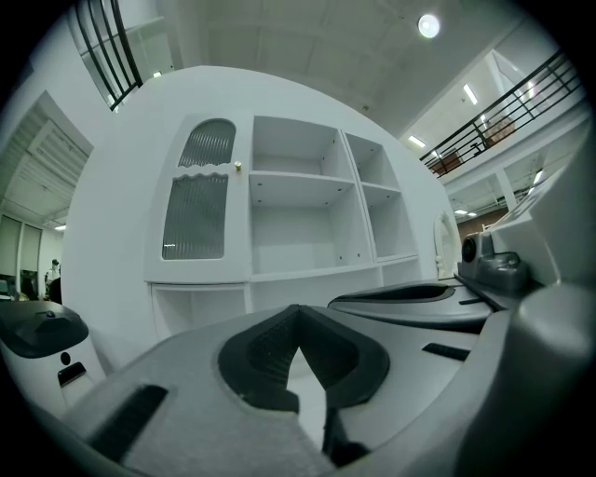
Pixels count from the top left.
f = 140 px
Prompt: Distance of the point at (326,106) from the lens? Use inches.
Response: 40.2 inches

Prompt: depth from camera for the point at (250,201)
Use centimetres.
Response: 45.2 centimetres

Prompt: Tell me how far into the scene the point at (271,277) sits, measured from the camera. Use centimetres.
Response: 36.5 centimetres

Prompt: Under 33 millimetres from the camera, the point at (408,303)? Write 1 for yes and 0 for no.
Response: 0

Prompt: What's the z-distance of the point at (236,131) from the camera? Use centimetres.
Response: 41.7 centimetres

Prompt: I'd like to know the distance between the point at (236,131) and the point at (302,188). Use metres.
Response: 0.328 metres

